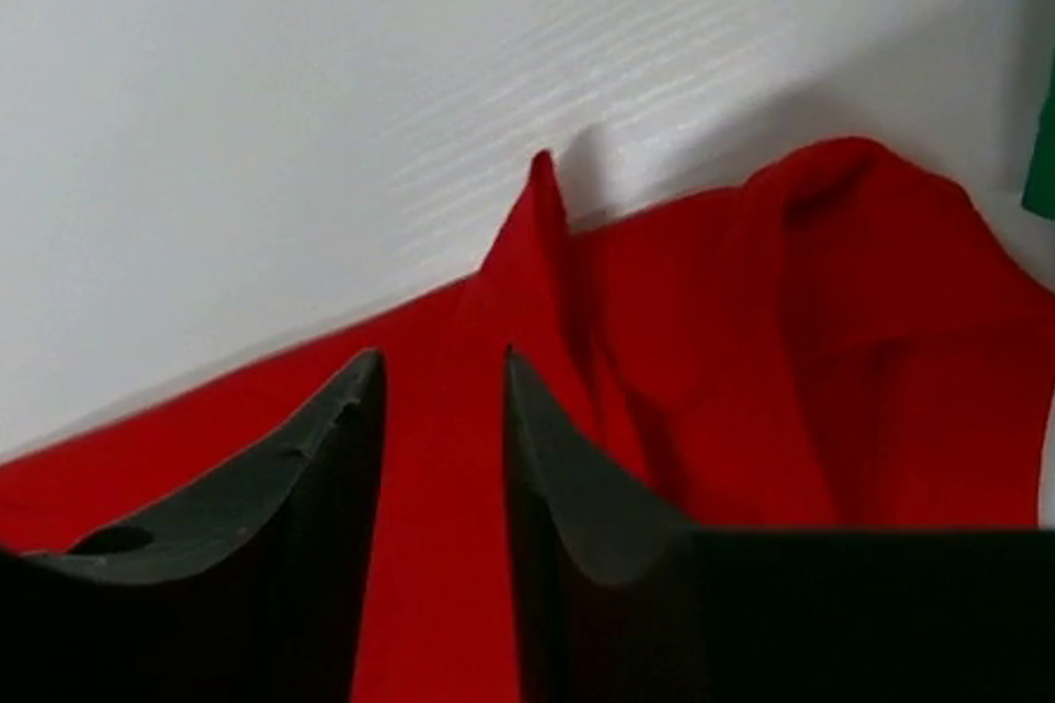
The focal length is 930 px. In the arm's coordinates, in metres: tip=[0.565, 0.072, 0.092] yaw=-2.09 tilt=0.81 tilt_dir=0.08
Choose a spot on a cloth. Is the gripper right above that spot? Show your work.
Cloth: at (814, 344)
Going straight down, the gripper lands at: (610, 281)
Gap right in the image ≈ 0.046 m
Gap up in the image ≈ -0.007 m
Image right, in the arm's axes = (cos(yaw), sin(yaw)) = (cos(-2.09), sin(-2.09)) = (-0.496, -0.868)
Image up, in the arm's axes = (-sin(yaw), cos(yaw)) = (0.868, -0.496)
Move = gap right × image right + gap up × image up = 0.046 × (-0.496, -0.868) + (-0.007) × (0.868, -0.496) = (-0.029, -0.036) m
Goal = tip + move = (0.565, 0.072) + (-0.029, -0.036) = (0.536, 0.036) m
Distance to move = √((-0.029)² + (-0.036)²) = 0.046 m
Lined up (within 0.02 m)? 0.046 ≥ 0.02, so no
